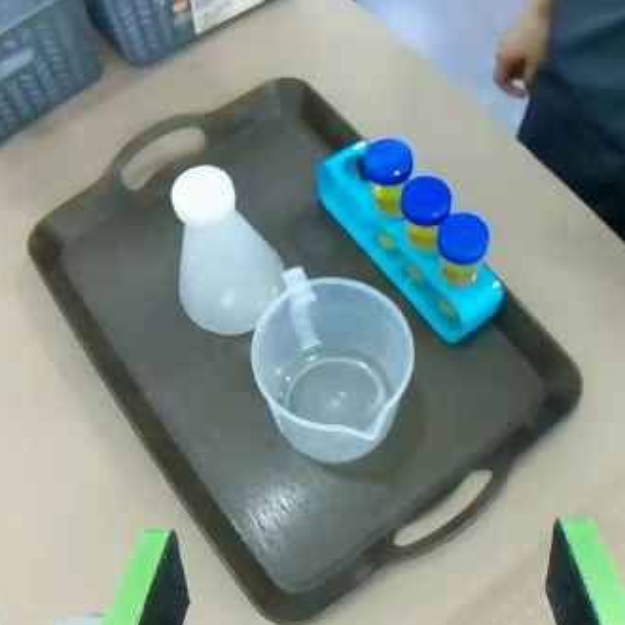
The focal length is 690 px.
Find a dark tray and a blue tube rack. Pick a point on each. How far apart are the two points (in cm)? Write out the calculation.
Dark tray: pixel (303, 529), depth ≈ 47.2 cm
Blue tube rack: pixel (455, 311), depth ≈ 48.2 cm
Offset across the image ≈ 18.7 cm
Depth offset = 48.2 - 47.2 = 1.0 cm
Distance = √(offset across the image² + depth offset²) = √(18.7² + 1.0²) = 18.7 cm
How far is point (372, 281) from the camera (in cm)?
54.3
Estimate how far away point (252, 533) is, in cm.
47.0
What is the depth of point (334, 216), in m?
0.56
